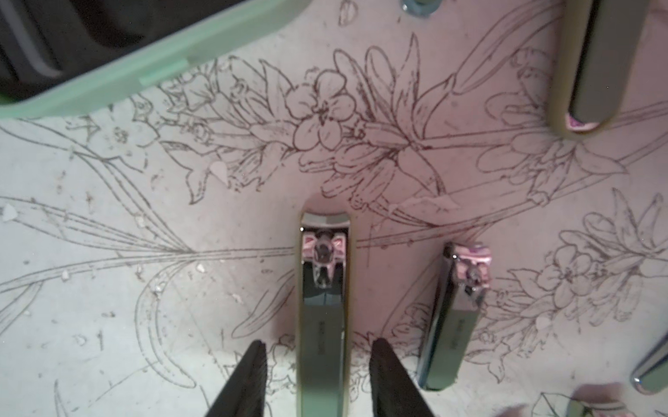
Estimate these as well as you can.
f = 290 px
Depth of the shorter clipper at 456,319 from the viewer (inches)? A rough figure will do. 4 in.
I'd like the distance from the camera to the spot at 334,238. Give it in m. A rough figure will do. 0.09 m.
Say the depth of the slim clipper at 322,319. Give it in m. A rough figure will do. 0.09 m.
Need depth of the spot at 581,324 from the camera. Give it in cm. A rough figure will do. 11 cm.
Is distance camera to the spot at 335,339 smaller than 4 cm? No.
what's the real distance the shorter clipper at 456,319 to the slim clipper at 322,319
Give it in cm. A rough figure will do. 4 cm.
